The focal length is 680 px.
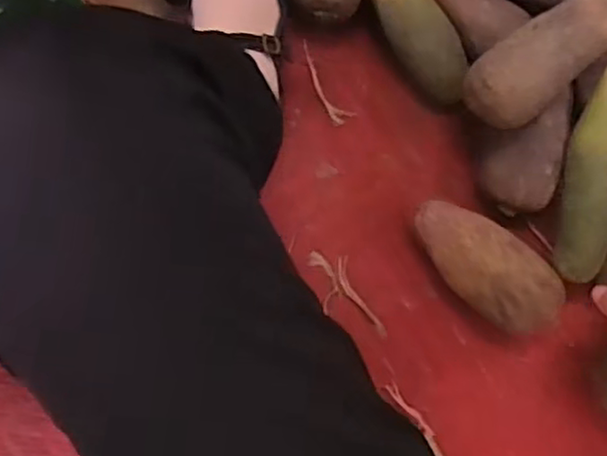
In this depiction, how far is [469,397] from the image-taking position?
0.687 m

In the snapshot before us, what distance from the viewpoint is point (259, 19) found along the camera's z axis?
600mm

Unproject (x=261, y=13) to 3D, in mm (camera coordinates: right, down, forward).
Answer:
(-37, -193, 599)

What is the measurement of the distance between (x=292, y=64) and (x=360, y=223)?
17.3 cm

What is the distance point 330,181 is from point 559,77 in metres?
0.237

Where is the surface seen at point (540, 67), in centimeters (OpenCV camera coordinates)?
(20.7, -14.0, 57.7)

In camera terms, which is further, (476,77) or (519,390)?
(519,390)

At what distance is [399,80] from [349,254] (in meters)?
0.184

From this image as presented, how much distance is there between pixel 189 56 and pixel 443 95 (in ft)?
1.483

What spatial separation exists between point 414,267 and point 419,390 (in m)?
0.119

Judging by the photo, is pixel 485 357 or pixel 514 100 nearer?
pixel 514 100

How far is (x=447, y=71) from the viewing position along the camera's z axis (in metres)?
0.650

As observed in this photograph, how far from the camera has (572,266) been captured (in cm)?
64.6

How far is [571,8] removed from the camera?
0.593 m

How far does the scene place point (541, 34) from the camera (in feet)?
1.923

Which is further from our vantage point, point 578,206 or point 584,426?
point 584,426

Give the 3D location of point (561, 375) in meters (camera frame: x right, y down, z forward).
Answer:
(0.264, 0.149, 0.698)

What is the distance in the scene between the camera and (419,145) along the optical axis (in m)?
0.687

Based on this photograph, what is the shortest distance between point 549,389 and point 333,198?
0.291 meters

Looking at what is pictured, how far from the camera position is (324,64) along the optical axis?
26.75 inches

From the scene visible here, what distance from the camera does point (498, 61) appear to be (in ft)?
1.920
